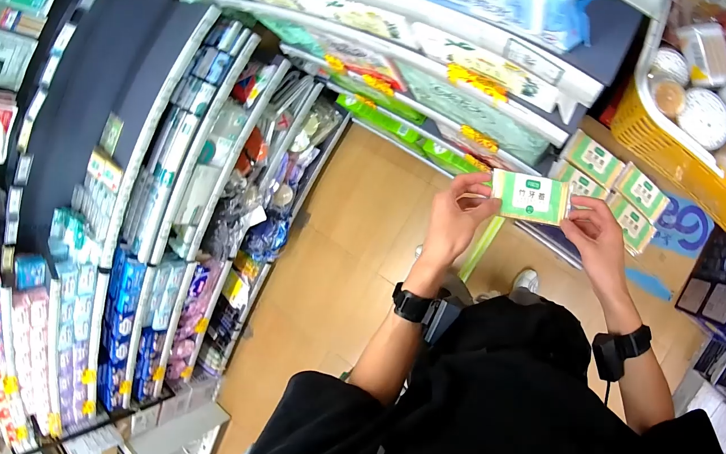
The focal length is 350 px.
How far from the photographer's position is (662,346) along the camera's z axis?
1.152 m

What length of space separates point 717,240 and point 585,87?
1691 millimetres

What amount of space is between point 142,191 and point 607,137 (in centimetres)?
142.3

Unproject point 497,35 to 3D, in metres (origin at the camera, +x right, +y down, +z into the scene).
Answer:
(0.131, -0.200, 0.301)

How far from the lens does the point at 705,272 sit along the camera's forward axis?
107.2cm

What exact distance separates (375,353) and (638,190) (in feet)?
1.935

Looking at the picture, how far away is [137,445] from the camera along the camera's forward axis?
1.453m

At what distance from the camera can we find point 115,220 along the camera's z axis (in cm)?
90.5

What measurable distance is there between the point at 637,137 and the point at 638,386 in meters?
0.381

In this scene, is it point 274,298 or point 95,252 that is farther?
point 274,298

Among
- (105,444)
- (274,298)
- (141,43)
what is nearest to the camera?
(141,43)

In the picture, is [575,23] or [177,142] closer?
[575,23]

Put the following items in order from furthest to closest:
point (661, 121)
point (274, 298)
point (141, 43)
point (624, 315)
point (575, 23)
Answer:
point (274, 298), point (141, 43), point (624, 315), point (661, 121), point (575, 23)

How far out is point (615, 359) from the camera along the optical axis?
1.128 ft

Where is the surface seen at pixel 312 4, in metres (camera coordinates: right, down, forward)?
(-0.097, -0.389, 0.519)

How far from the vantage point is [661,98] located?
269mm

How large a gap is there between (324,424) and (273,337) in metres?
1.646

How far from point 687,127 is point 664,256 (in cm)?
38.1

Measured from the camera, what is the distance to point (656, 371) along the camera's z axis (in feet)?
1.040

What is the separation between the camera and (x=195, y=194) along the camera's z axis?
120.0 centimetres

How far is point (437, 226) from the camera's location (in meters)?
0.455

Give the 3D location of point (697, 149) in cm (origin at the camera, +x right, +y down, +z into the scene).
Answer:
(39.6, -10.8, 26.8)

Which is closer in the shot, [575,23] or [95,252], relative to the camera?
[575,23]
